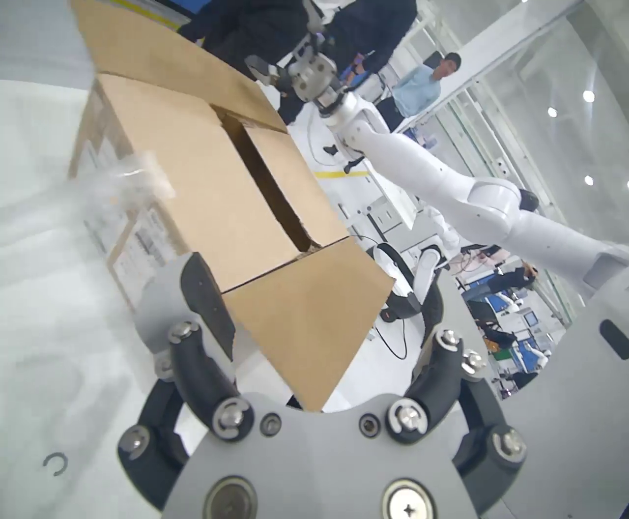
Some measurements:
Farther one, the surface at (x=203, y=351) or the surface at (x=343, y=139)? the surface at (x=343, y=139)
Can you tell how far the surface at (x=406, y=348) is from the camera? Round it. 2.3 m
Which is closer to where the photo was taken from, the surface at (x=576, y=199) or the surface at (x=399, y=325)? the surface at (x=399, y=325)
How far does the camera sit from the surface at (x=484, y=52)? Round it. 3.8 m
The surface at (x=576, y=199) is how far from the surface at (x=399, y=325)? Round it. 5.8 m
